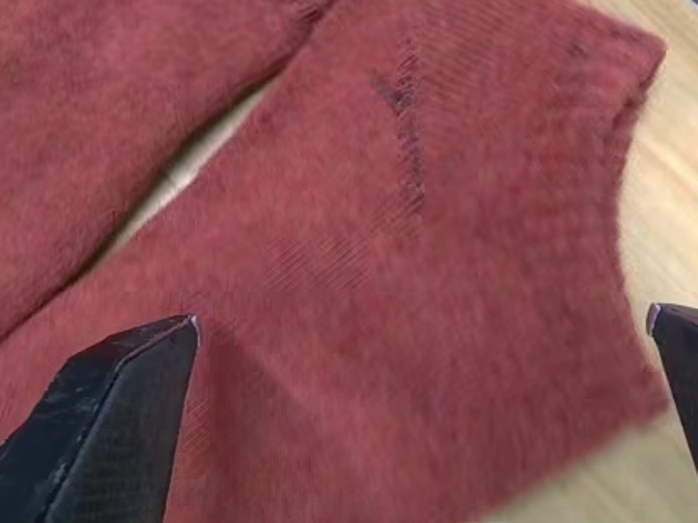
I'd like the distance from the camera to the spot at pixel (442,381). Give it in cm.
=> 11.8
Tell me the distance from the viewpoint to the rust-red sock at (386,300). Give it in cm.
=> 11.9
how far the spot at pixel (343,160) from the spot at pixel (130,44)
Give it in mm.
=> 51
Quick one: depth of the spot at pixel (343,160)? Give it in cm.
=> 12.2
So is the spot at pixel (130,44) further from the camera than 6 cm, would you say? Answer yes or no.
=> yes
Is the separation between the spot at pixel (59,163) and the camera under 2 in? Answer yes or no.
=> no
